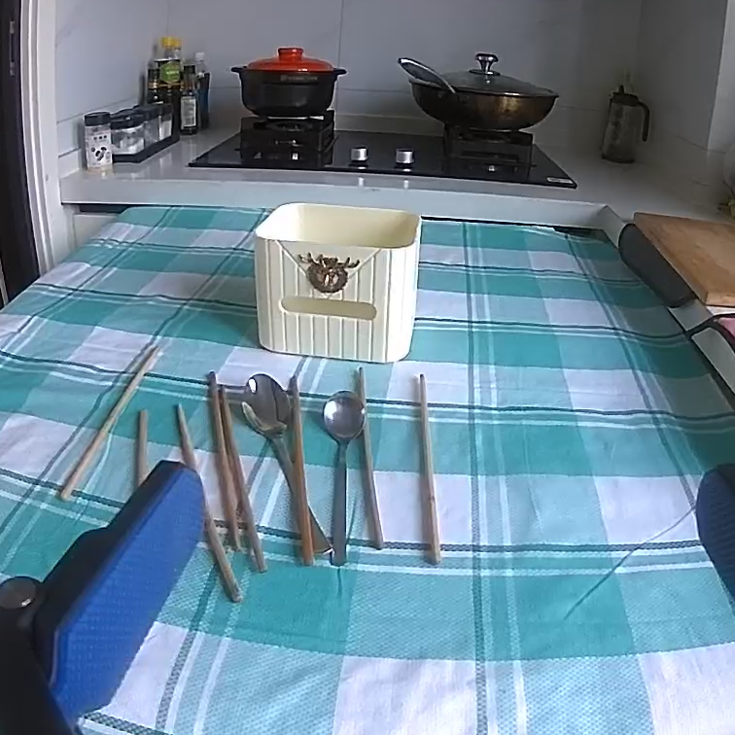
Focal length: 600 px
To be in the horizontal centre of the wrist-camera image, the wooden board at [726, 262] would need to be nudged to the left.
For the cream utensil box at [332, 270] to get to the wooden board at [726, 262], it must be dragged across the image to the right.
